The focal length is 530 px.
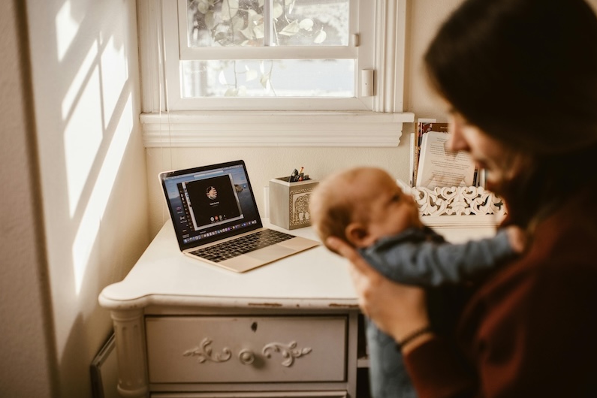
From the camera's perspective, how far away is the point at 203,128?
178 centimetres

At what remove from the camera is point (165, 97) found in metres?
1.79

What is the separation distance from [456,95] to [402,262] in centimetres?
27

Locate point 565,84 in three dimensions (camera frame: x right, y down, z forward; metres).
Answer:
(0.32, -0.14, 0.64)

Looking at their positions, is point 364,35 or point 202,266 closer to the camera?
point 202,266

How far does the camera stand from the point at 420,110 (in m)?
1.81

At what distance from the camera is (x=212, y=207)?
1568 mm

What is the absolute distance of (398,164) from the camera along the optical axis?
1836mm

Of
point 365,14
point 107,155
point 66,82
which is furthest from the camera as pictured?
point 365,14

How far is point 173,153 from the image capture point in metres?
1.82

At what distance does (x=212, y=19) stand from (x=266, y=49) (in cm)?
20

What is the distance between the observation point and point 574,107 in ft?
2.11

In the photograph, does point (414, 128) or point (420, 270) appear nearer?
point (420, 270)

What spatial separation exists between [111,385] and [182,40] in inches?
43.0

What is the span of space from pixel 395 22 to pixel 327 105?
13.5 inches

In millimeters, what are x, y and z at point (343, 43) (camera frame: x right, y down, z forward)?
(151, -521, 1796)

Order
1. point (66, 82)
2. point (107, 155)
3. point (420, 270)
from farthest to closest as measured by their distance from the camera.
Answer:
point (107, 155), point (66, 82), point (420, 270)

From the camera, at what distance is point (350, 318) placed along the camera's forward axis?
1239 millimetres

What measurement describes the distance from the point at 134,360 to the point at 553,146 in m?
0.98

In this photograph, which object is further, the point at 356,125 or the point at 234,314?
the point at 356,125

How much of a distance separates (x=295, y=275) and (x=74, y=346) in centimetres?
55

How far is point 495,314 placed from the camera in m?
0.66

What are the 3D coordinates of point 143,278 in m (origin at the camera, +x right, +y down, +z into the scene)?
(-0.38, 0.19, 1.29)
